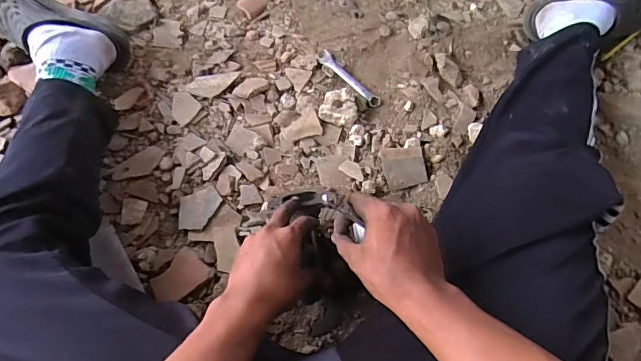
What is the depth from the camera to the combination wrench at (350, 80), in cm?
81.7
